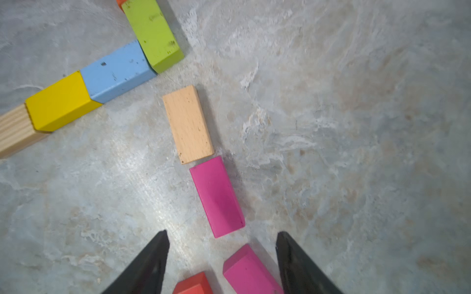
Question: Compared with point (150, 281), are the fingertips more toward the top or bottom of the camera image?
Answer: Top.

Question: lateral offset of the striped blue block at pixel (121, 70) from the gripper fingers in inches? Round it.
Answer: 4 inches to the left.

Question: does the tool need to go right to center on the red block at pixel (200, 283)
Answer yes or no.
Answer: No.

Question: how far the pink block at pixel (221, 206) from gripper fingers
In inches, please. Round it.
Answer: Around 2 inches.

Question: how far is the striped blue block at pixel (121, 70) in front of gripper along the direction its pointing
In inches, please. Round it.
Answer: Around 4 inches.

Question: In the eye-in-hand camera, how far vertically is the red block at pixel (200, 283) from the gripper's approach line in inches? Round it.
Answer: 3 inches down.

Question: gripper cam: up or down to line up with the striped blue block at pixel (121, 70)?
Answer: Up.

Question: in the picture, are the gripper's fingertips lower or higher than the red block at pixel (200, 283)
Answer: Higher.

